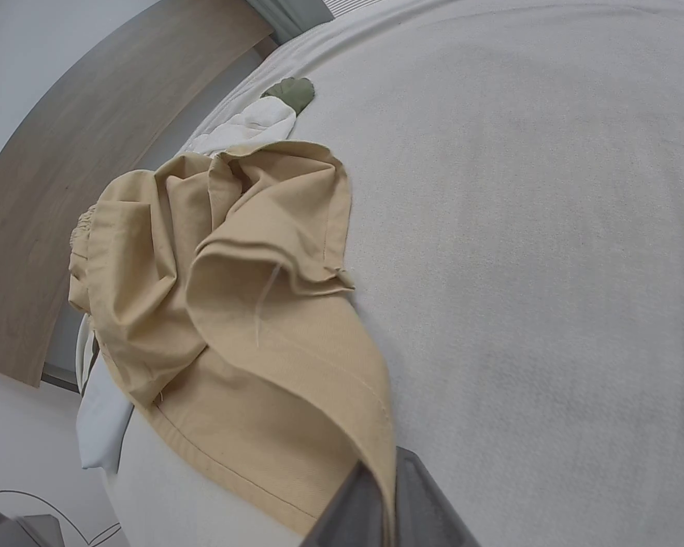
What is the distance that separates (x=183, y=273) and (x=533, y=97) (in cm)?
26.3

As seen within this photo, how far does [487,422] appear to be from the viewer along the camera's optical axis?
0.258ft

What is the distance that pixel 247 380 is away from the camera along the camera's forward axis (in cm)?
14.0

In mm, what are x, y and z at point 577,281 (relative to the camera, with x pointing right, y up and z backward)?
(92, 0, -82)

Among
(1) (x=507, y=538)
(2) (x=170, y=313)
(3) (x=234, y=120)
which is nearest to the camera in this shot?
(1) (x=507, y=538)

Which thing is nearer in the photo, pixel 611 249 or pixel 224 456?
pixel 611 249

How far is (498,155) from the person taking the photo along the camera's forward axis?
0.433 feet

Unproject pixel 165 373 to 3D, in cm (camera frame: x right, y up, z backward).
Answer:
(-12.6, -6.5, -16.5)

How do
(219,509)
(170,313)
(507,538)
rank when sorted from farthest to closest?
(170,313) > (219,509) > (507,538)

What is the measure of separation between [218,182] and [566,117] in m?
0.223

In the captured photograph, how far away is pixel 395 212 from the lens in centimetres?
15.4

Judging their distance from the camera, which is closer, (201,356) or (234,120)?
(201,356)

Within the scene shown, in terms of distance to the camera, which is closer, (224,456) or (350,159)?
(224,456)

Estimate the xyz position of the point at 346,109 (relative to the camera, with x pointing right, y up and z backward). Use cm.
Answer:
(0.0, 17.1, -26.2)

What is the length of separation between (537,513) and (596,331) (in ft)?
0.227

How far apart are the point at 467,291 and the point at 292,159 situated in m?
0.147

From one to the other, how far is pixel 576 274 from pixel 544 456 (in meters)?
0.072

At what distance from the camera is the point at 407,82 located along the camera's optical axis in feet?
0.755

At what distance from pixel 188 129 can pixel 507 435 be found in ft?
3.717

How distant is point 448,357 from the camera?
3.90 inches

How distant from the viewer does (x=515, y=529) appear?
5.3 cm

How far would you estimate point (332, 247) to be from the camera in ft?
0.528

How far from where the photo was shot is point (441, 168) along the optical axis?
15.0 centimetres
